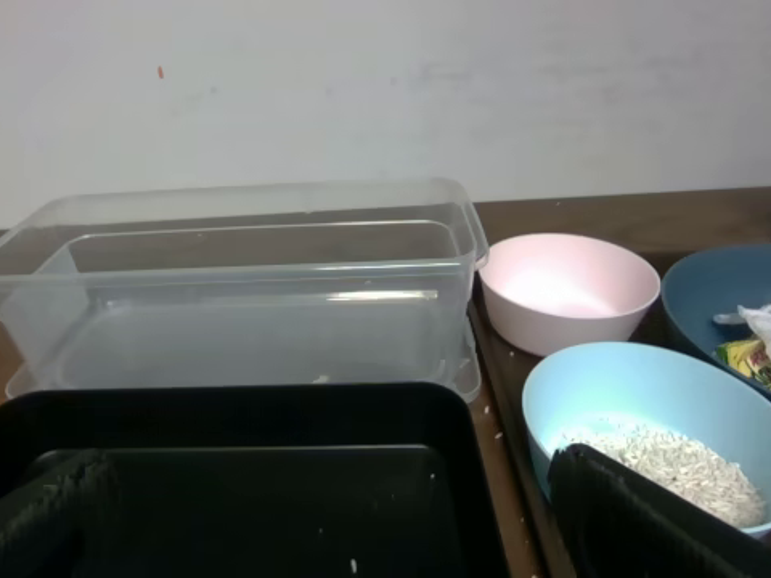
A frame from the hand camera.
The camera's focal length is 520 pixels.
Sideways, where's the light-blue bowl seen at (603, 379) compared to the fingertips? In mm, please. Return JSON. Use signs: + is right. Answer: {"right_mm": 158}
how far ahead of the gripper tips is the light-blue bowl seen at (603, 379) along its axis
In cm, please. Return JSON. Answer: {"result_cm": 17.6}
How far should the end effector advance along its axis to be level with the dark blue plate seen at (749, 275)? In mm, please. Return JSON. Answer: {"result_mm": 277}
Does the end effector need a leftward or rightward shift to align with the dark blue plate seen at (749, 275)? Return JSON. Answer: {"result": "right"}
